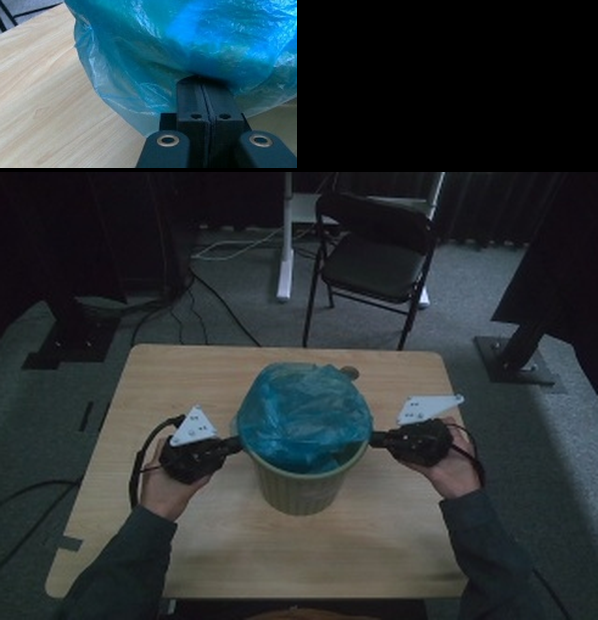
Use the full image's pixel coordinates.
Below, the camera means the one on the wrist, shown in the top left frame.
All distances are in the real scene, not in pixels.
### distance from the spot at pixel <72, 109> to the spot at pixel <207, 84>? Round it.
Straight line: 26 cm.

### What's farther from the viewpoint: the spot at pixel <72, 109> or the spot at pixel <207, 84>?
Probably the spot at pixel <72, 109>.

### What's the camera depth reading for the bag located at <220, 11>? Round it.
Somewhere near 12 cm.

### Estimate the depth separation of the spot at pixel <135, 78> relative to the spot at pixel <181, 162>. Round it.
About 6 cm further away.

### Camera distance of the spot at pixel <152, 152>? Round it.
The camera is 7 cm from the spot at pixel <152, 152>.

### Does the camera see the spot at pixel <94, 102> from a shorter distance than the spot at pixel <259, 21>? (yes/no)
No.

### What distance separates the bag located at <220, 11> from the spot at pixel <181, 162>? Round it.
The distance is about 8 cm.

